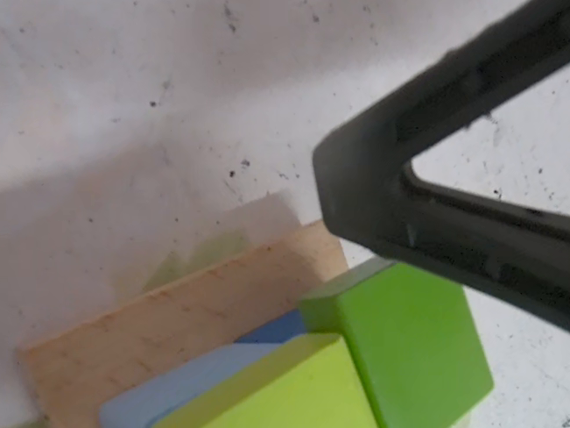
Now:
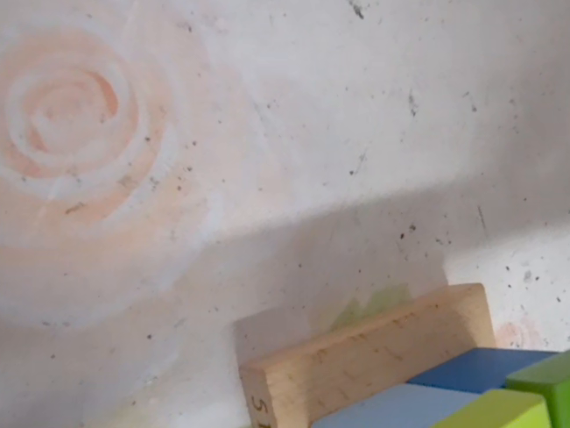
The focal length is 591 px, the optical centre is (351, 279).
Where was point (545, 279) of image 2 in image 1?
hidden
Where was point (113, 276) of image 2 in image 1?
out of view
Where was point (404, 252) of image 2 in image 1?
[237, 192]
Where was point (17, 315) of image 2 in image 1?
out of view
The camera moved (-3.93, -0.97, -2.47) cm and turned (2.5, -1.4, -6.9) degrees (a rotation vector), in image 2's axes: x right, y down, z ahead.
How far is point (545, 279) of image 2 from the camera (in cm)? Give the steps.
Match in image 1: hidden, so can't triangulate
Depth ~ 21.4 cm
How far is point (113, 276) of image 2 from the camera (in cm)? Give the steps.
Match in image 1: out of view, so can't triangulate
Depth ~ 13.0 cm
